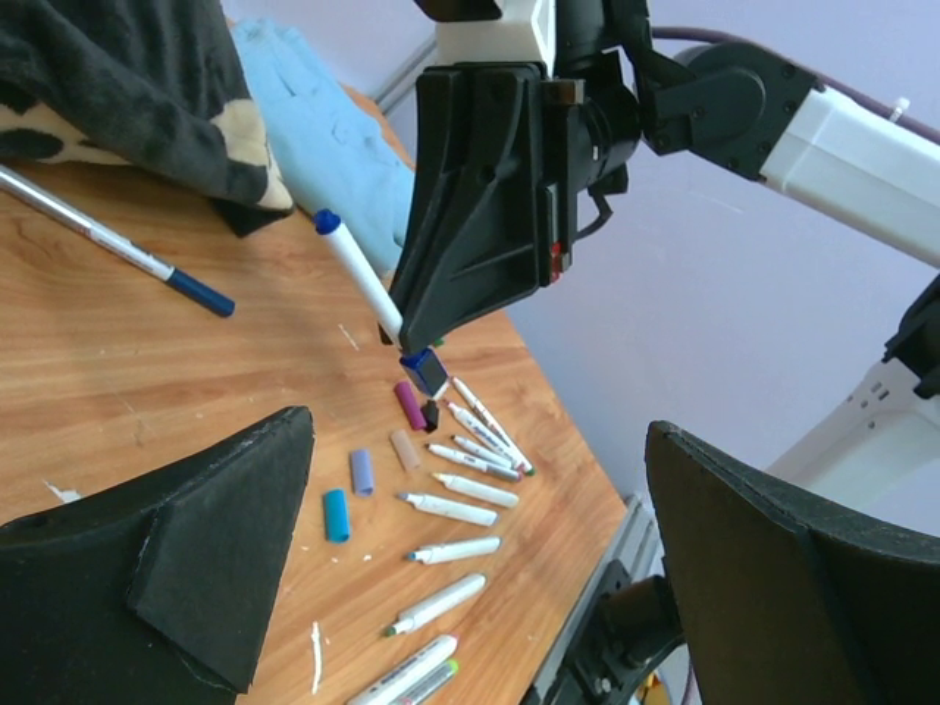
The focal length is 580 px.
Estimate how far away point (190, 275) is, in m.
0.350
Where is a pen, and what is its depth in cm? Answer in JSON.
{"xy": [15, 184], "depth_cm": 29.0}
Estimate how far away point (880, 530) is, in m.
0.079
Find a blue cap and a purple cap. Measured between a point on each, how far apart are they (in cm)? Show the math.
Blue cap: pixel (334, 500), depth ≈ 34.6 cm
Purple cap: pixel (360, 461), depth ≈ 38.3 cm
Offset across the image ≈ 1.8 cm
Depth offset = 38.3 − 34.6 = 3.7 cm
Distance = √(offset across the image² + depth offset²) = √(1.8² + 3.7²) = 4.1 cm
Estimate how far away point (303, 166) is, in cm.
50.6
